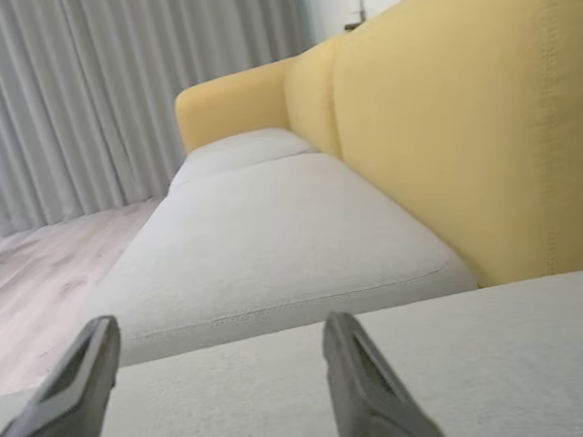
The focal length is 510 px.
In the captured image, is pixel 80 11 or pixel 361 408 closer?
pixel 361 408

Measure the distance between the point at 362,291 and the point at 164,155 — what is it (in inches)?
126.86

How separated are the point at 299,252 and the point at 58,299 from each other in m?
1.508

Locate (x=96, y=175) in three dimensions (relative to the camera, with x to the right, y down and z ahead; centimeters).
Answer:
(-141.6, -32.3, 360.4)

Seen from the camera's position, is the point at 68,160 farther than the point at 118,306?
Yes

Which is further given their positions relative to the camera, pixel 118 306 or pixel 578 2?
pixel 118 306

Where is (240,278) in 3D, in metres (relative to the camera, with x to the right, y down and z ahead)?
(-0.068, 0.079, 0.668)

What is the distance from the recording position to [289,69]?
8.816 ft

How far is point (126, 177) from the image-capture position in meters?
3.634

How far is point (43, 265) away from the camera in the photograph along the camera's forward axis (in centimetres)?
246.4

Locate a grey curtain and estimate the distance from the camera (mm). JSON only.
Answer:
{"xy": [49, 64], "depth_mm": 3419}

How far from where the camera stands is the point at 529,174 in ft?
1.986

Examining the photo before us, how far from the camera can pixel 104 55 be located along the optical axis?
345.6cm

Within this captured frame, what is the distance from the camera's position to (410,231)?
73.8 centimetres

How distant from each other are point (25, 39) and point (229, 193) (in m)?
2.974

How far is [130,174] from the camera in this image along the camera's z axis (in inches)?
143.10

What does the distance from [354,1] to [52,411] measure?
2.468 meters

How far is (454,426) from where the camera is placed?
28.8 centimetres
